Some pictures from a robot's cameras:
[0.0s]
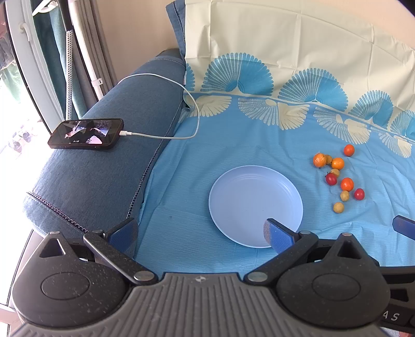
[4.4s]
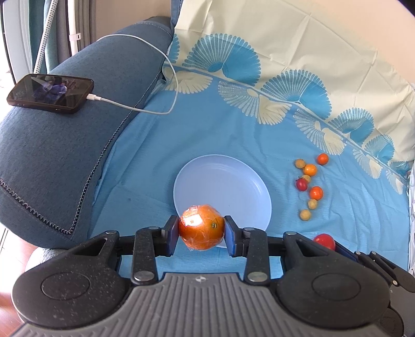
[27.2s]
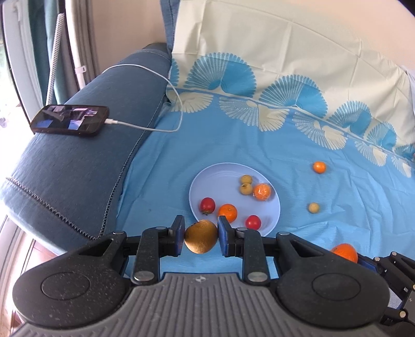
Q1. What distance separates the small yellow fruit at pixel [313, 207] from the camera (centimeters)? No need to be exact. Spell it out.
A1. Thirty-nine centimetres.

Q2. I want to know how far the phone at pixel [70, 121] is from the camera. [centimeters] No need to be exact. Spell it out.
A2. Twenty-seven centimetres.

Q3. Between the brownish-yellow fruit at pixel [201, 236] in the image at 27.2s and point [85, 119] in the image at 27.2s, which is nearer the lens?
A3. The brownish-yellow fruit at pixel [201, 236] in the image at 27.2s.

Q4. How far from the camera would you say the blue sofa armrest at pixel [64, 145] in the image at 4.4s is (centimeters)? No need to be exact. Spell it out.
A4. Twenty-one centimetres.

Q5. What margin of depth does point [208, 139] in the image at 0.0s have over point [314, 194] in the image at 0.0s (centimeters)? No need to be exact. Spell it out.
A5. Thirteen centimetres.

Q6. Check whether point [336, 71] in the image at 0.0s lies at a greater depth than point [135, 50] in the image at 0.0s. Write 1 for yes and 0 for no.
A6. 0

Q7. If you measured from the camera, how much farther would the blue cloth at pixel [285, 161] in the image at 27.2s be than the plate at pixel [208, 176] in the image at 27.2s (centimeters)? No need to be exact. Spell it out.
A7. Eight centimetres.

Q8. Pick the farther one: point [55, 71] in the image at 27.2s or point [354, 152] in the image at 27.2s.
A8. Point [354, 152] in the image at 27.2s.

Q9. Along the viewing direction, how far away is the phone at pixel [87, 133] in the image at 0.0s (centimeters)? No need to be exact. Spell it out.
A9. Thirty centimetres.

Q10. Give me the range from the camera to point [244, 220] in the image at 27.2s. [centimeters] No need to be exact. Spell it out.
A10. Thirty-seven centimetres.

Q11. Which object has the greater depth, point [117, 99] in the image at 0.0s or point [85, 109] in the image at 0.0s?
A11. Point [85, 109] in the image at 0.0s.

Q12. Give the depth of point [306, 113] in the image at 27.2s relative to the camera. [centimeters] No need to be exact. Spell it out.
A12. Sixty centimetres.

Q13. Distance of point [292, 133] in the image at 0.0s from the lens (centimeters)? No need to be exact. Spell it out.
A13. Fifty-two centimetres.

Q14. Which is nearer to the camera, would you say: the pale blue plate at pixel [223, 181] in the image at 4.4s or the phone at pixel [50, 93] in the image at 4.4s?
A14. The phone.

